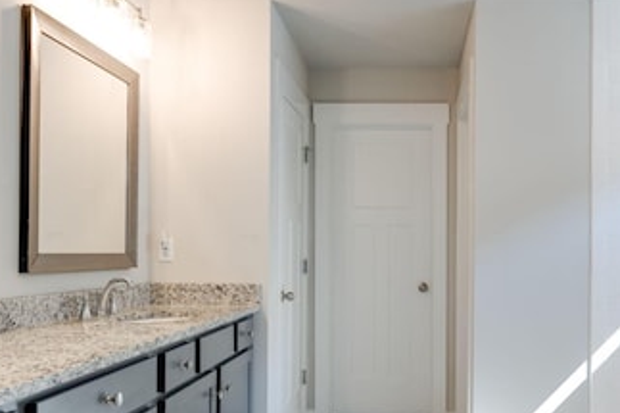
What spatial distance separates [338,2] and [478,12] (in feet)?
2.25

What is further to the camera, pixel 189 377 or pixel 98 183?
pixel 98 183

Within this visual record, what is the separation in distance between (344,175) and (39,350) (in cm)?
252

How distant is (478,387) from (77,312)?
175cm

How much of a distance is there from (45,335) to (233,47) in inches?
63.3

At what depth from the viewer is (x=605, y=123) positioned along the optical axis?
2591mm

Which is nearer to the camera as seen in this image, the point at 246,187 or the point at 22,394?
the point at 22,394

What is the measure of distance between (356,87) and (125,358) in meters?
2.70

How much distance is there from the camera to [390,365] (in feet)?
12.1

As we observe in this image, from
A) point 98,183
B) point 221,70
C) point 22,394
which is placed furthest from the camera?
point 221,70

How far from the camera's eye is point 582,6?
2644 millimetres

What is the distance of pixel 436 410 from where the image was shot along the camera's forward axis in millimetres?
3530

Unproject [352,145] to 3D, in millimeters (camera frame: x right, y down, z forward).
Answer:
(302, -399, 3794)

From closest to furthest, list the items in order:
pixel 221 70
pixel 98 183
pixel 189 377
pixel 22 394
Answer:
1. pixel 22 394
2. pixel 189 377
3. pixel 98 183
4. pixel 221 70

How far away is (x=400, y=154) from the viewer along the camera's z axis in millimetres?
3738

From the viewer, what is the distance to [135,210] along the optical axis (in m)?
2.68

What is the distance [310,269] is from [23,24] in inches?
84.8

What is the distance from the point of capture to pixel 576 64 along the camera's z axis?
2632 millimetres

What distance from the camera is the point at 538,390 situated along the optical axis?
2.53m

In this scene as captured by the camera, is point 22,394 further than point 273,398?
No

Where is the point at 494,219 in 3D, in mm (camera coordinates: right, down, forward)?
(897, 66, 2638)

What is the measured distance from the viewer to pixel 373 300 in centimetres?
372

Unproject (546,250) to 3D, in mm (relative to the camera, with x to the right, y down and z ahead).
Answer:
(1140, 212, 2577)
